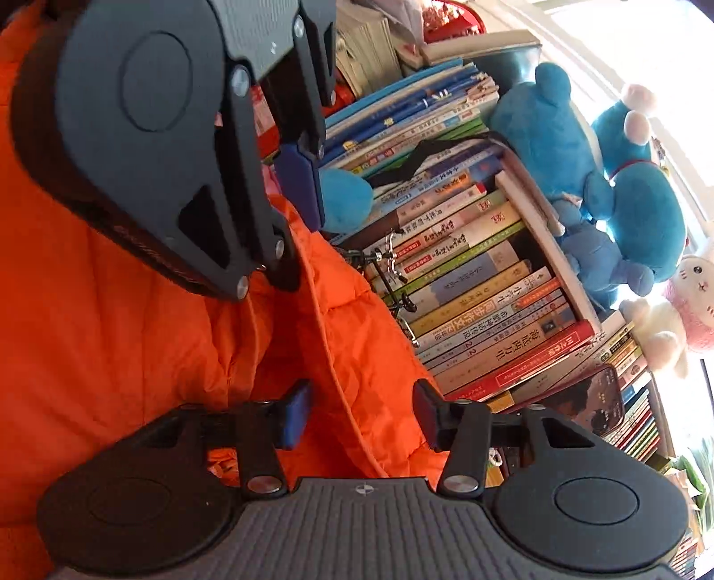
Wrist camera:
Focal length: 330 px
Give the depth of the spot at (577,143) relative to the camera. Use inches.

Somewhere near 11.0 in.

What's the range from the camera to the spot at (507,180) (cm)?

The depth is 30.9 cm.

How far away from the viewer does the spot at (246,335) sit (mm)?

About 116 mm from the camera.

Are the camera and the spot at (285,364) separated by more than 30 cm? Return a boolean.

false

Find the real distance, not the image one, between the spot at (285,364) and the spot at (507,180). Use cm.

Roughly 29.3 cm in a straight line.

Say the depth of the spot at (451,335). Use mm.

337 mm from the camera.

